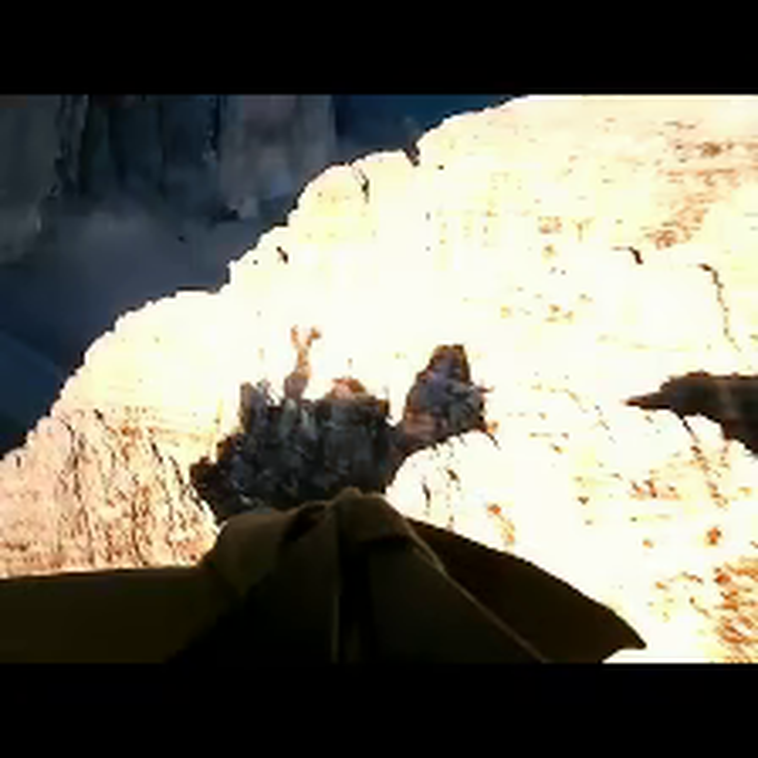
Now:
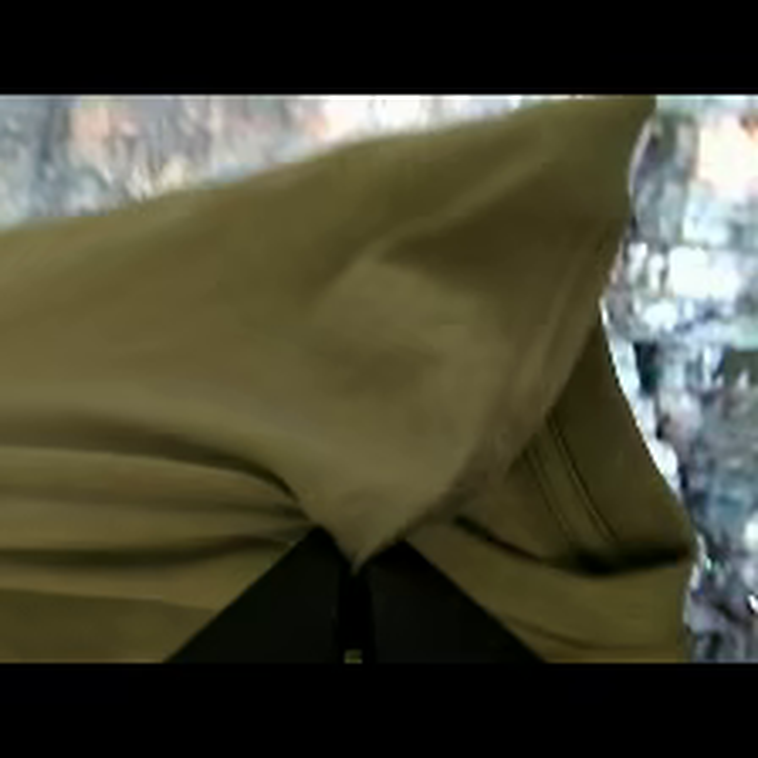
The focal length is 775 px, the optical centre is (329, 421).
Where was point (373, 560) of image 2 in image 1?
on the gripper
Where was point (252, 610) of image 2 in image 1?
on the gripper
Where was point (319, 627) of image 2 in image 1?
on the gripper
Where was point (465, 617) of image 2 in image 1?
on the gripper
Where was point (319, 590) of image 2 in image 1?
on the gripper
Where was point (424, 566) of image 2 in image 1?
on the gripper
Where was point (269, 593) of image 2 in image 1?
on the gripper
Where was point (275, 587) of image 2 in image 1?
on the gripper
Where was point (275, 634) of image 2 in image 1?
on the gripper
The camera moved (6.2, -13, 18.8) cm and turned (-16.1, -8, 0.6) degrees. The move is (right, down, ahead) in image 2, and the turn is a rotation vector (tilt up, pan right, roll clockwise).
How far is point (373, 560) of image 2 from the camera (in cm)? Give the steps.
In image 1: it moves with the camera, so can't triangulate
Depth by eye ≈ 13.8 cm
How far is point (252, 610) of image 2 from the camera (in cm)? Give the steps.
In image 1: it moves with the camera, so can't triangulate
Depth by eye ≈ 11.6 cm
